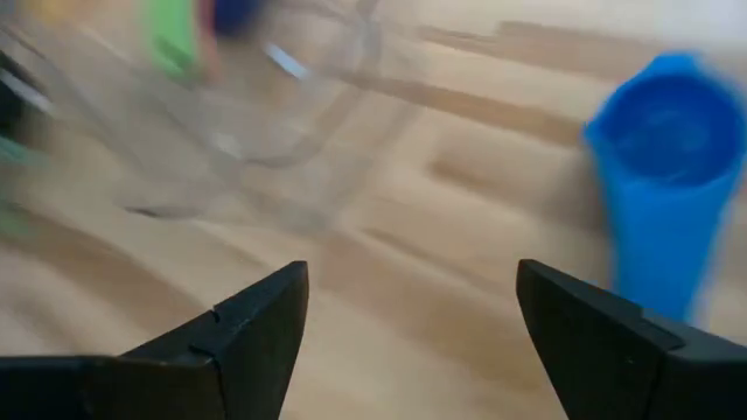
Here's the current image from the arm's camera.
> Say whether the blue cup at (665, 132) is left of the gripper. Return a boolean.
false
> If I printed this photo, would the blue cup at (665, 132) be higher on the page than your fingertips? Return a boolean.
true
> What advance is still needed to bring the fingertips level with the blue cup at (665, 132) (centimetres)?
9 cm
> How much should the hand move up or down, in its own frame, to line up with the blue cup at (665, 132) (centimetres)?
up by 3 cm
